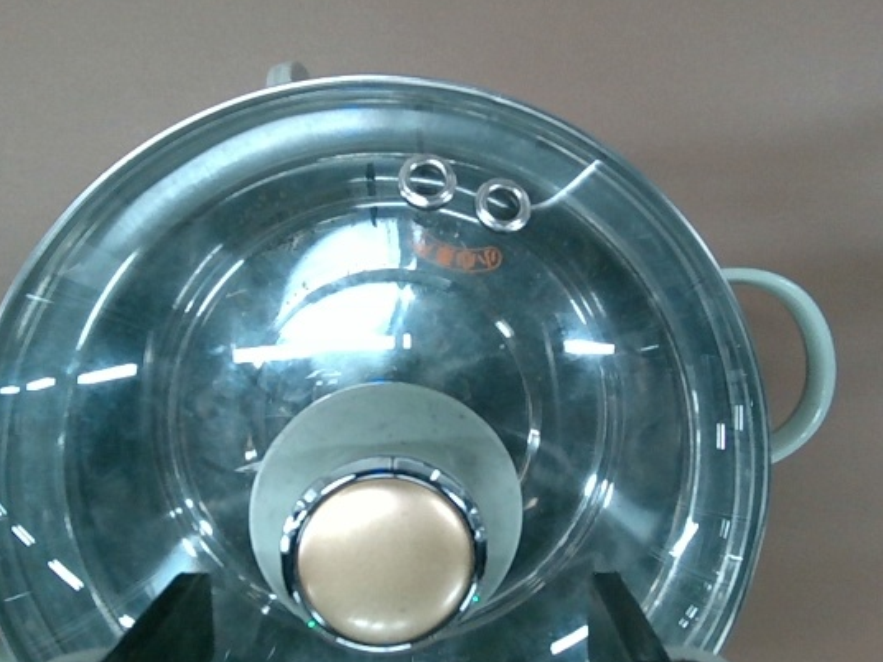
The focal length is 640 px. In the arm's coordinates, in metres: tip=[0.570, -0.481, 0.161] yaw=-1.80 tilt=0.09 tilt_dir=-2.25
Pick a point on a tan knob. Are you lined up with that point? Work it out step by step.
Tan knob: pixel (387, 557)
Spot straight below the gripper: (401, 586)
Error right in the image ≈ -0.003 m
Error up in the image ≈ 0.021 m
Image right, in the arm's axes = (cos(yaw), sin(yaw)) = (cos(-1.80), sin(-1.80)) = (-0.227, -0.974)
Image up, in the arm's axes = (-sin(yaw), cos(yaw)) = (0.974, -0.227)
Move = error right · image right + error up · image up = -0.003 · (-0.227, -0.974) + 0.021 · (0.974, -0.227) = (0.021, -0.002) m
Target = tip + move = (0.570, -0.481) + (0.021, -0.002) = (0.591, -0.483) m
Length of the move = √(0.021² + (-0.002)²) = 0.021 m
Lined up (within 0.02 m)? 0.021 ≥ 0.02, so no
